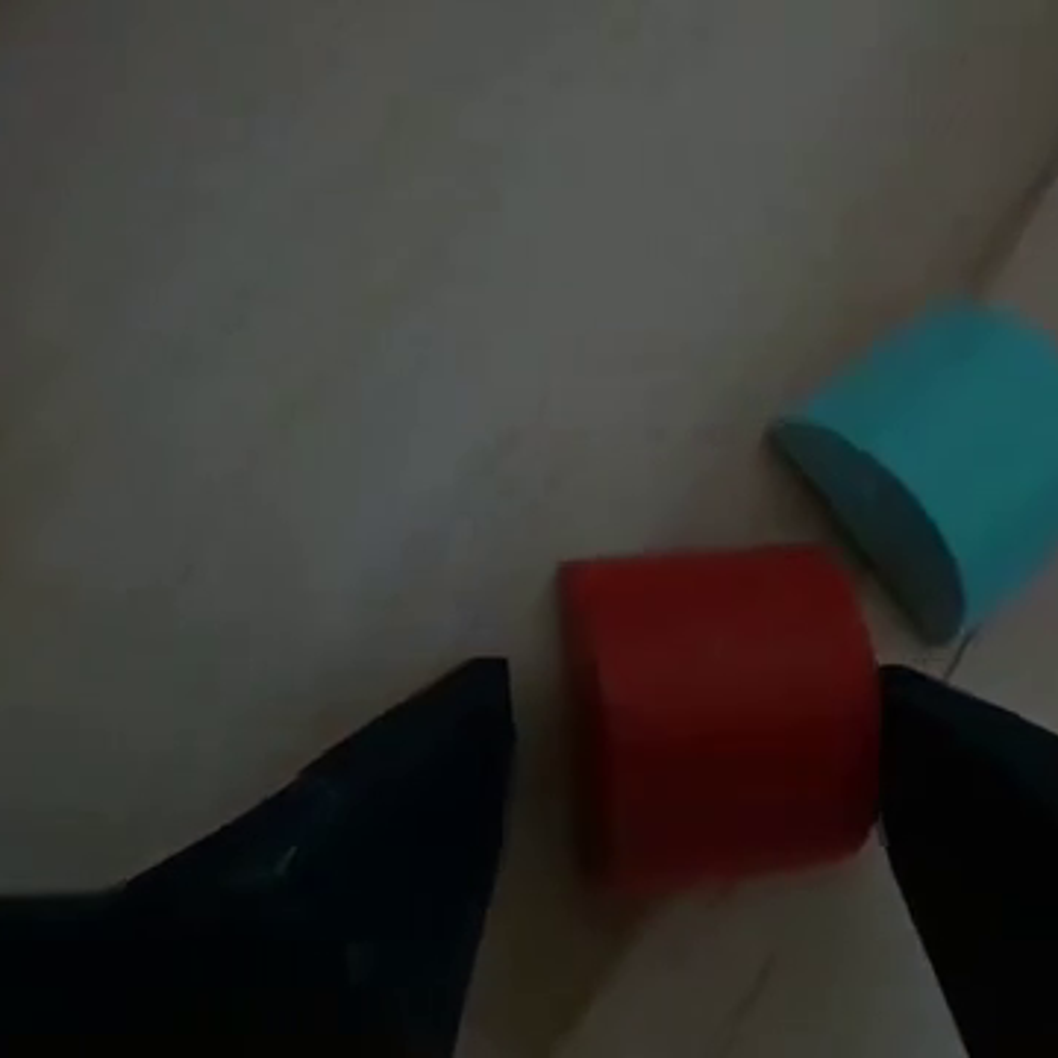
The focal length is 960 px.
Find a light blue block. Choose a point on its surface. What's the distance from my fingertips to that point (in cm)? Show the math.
Where the fingertips would meet: at (698, 699), depth ≈ 10.9 cm
Light blue block: at (944, 442), depth ≈ 11.3 cm
Forward = object depth − fingertip depth = 11.3 − 10.9 = 0.4 cm
Right of the fingertips ≈ 3.0 cm
Down from the fingertips ≈ -3.0 cm
Straight-line distance = √(forward² + right² + down²) = √(0.4² + 3.0² + (-3.0)²) = 4.3 cm
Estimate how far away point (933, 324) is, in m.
0.129
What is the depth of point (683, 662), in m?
0.098
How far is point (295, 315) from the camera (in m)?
0.118
